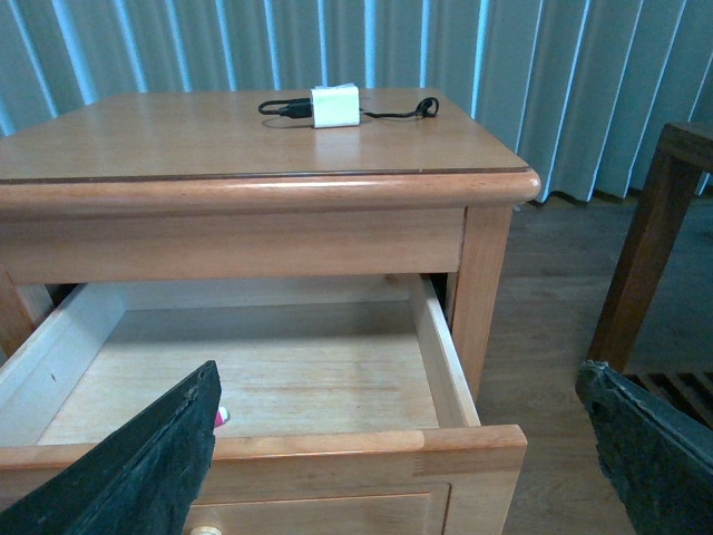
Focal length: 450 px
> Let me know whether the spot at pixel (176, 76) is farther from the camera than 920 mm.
Yes
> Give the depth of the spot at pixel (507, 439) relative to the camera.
235 mm
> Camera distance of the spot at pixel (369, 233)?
352 mm
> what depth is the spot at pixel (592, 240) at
1318 mm
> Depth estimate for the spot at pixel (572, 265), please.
1192 mm
